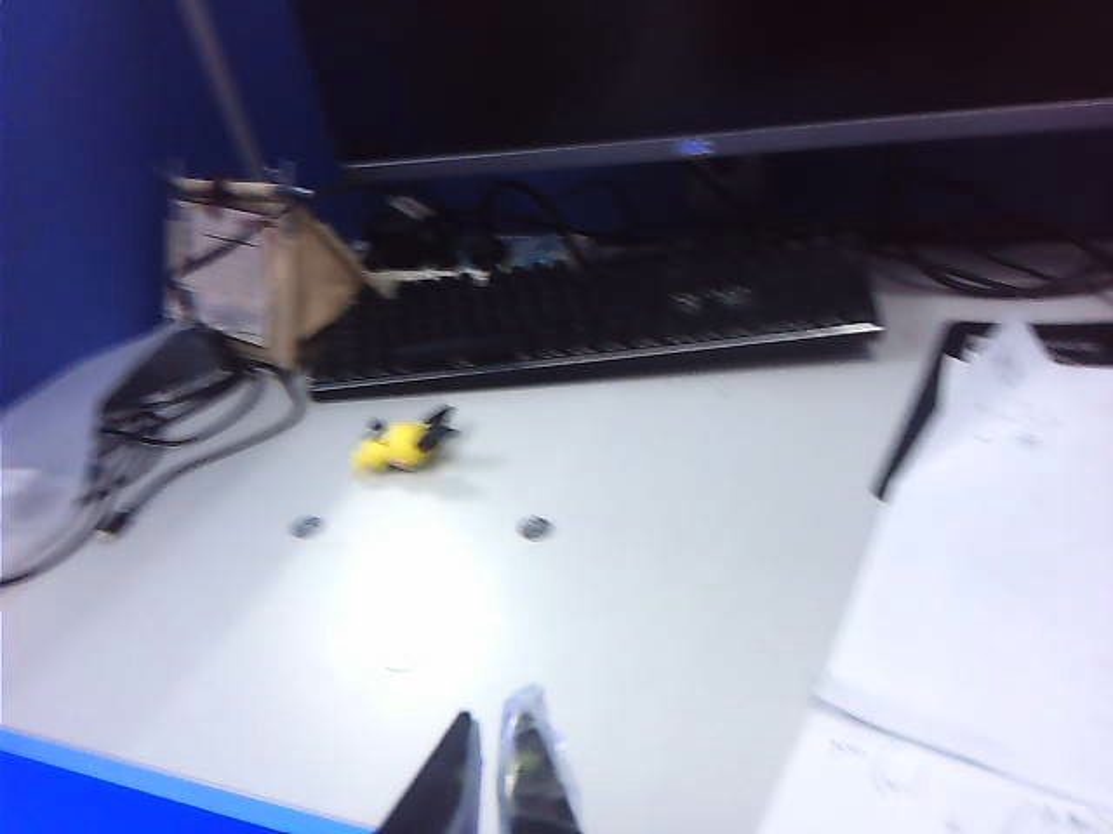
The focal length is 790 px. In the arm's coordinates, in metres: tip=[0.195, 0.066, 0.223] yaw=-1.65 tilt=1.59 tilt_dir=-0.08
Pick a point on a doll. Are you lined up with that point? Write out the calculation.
Doll: pixel (404, 445)
Where the gripper would land if lowered straight down: below the picture
Error right in the picture ≈ -0.142 m
Error up in the picture ≈ 0.369 m
Picture right, in the arm's axes = (cos(yaw), sin(yaw)) = (cos(-1.65), sin(-1.65)) = (-0.079, -0.997)
Picture up, in the arm's axes = (-sin(yaw), cos(yaw)) = (0.997, -0.079)
Move = error right * picture right + error up * picture up = -0.142 * (-0.079, -0.997) + 0.369 * (0.997, -0.079) = (0.379, 0.112) m
Goal = tip + move = (0.195, 0.066) + (0.379, 0.112) = (0.574, 0.178) m
Length of the move = sqrt(0.379^2 + 0.112^2) = 0.395 m
Lined up (within 0.02 m)? 0.395 >= 0.02, so no
